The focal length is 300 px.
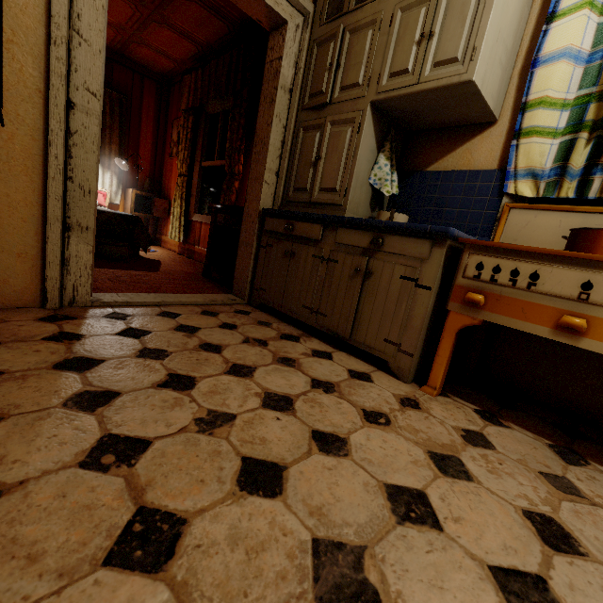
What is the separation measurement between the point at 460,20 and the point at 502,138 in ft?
2.20

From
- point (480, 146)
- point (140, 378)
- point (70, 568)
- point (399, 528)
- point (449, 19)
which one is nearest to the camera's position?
point (70, 568)

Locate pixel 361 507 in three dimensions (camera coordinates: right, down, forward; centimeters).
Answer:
(15, 52, 77)

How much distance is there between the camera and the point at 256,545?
62 centimetres

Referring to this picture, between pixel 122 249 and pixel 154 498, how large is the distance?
11.2 feet

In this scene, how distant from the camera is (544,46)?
162 cm

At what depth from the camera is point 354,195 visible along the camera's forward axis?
205cm

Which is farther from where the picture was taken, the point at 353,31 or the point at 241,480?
the point at 353,31

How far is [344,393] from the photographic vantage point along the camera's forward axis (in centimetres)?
135

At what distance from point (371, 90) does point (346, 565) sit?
229cm

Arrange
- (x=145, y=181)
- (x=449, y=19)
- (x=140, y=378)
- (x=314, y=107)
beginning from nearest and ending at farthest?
(x=140, y=378), (x=449, y=19), (x=314, y=107), (x=145, y=181)

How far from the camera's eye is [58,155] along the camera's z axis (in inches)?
59.4

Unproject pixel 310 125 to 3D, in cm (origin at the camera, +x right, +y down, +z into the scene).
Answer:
(7, -132, 226)

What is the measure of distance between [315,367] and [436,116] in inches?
68.9

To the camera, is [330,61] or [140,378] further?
[330,61]

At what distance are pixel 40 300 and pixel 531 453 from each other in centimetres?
244

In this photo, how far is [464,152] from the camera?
1.98 metres

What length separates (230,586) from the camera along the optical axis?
54 centimetres

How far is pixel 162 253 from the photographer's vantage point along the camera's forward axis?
473 cm

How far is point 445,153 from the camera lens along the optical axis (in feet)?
6.77

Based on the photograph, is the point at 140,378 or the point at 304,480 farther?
the point at 140,378

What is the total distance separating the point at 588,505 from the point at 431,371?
0.69m

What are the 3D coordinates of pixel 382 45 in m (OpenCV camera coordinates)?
(0.49, -1.56, 1.84)
